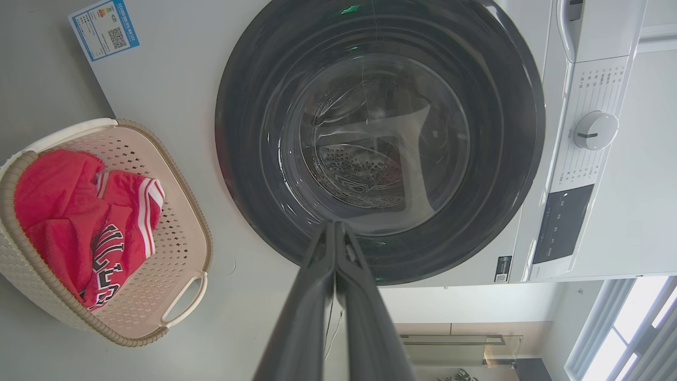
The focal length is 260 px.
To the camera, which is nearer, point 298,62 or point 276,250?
point 298,62

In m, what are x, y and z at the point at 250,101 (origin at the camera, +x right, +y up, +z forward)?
(-0.123, 0.138, 0.350)

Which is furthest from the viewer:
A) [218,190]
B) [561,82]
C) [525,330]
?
[525,330]

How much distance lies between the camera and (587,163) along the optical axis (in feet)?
1.24

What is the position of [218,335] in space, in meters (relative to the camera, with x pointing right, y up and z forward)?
(-0.341, -0.373, 0.710)

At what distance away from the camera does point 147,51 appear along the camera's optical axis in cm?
34.7

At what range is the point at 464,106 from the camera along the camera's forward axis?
13.37 inches

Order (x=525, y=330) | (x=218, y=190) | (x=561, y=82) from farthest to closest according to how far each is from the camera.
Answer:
1. (x=525, y=330)
2. (x=218, y=190)
3. (x=561, y=82)

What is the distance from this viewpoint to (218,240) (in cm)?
49.3

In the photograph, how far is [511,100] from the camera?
0.32m

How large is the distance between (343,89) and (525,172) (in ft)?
0.93

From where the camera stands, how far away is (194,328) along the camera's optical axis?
0.62 meters

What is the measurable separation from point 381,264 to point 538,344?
2.30 meters

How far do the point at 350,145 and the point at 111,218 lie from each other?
0.37 metres

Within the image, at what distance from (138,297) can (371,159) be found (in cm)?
44.9

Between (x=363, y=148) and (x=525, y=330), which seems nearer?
(x=363, y=148)

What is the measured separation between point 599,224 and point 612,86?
0.24 meters

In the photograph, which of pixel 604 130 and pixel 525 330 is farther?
pixel 525 330

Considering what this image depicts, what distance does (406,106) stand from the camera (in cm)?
38.8

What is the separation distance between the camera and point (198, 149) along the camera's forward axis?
0.41m

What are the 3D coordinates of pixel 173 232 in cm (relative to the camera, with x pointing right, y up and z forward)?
(-28.8, -5.1, 43.8)

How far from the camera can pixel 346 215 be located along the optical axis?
0.48 meters

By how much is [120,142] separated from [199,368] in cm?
56.2
